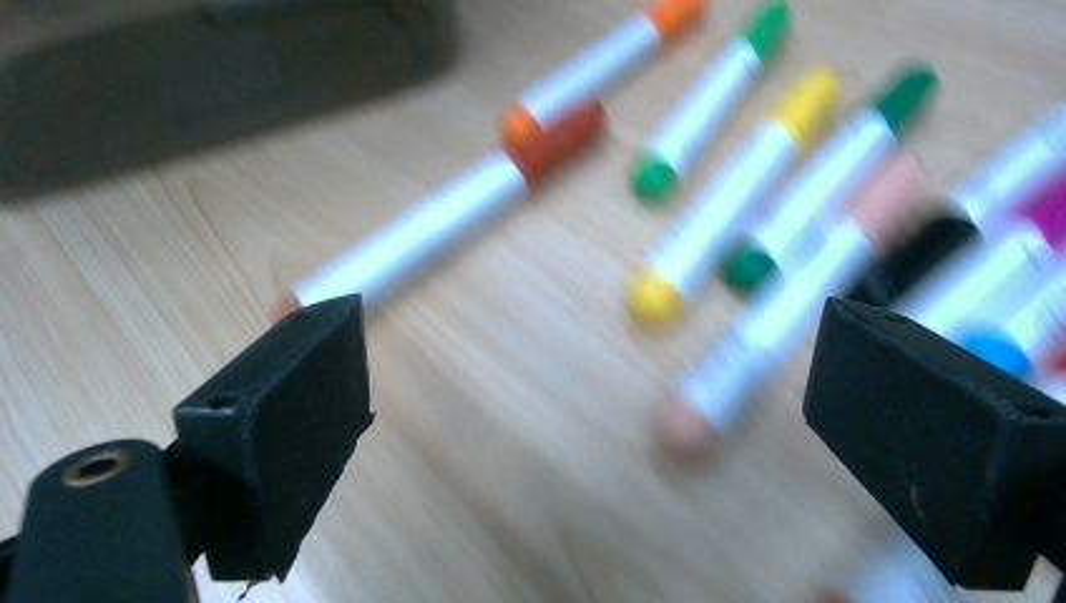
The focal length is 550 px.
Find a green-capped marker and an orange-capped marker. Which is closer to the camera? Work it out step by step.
Green-capped marker: pixel (687, 131), depth: about 19.8 cm
Orange-capped marker: pixel (416, 239), depth: about 16.7 cm
Compare the depths: 16.7 < 19.8
Closer to the camera: orange-capped marker
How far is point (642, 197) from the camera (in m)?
0.191
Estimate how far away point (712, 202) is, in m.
0.172
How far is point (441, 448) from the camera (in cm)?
14.1
